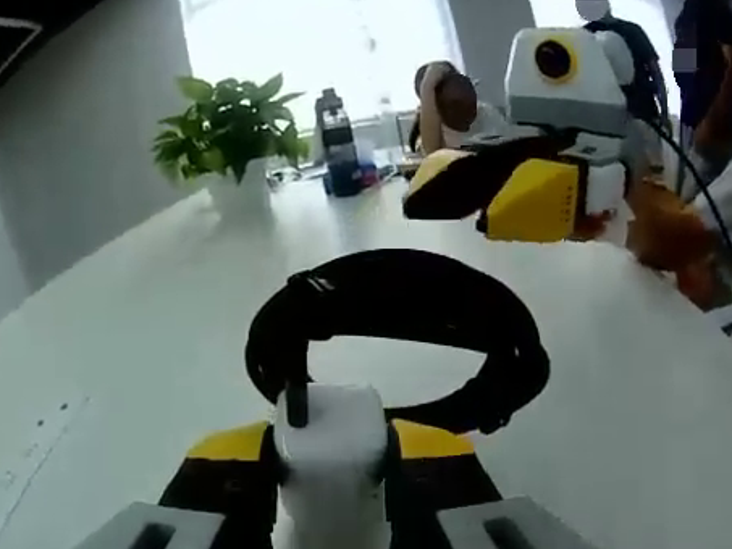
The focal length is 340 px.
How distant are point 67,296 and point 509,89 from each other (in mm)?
771

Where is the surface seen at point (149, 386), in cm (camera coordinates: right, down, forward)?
(-18.3, 10.0, 24.1)

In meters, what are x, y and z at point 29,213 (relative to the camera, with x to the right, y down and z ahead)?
(-2.864, -0.516, 1.835)

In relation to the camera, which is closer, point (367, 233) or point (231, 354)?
point (231, 354)

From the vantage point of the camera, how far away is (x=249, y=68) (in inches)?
72.13

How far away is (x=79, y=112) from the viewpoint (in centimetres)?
162.4

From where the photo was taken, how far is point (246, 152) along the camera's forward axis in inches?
26.13

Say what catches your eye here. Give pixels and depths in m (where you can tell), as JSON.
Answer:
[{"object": "bright window", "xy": [322, 5]}, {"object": "white charger", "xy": [333, 431], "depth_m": 0.094}, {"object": "white desk", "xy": [79, 377], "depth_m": 0.254}, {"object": "potted plant", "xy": [228, 146], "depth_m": 0.638}, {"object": "dark bottle", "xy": [333, 162], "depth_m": 0.725}]

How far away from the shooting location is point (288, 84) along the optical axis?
1918 millimetres

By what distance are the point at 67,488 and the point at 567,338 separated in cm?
38.3

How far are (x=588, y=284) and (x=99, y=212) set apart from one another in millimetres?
2817

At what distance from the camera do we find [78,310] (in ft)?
1.36

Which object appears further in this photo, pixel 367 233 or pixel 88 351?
pixel 367 233

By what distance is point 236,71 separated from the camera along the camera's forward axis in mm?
1827

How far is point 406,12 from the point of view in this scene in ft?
5.80

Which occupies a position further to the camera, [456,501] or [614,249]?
[614,249]

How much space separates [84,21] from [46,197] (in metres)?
1.49

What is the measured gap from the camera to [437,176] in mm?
129
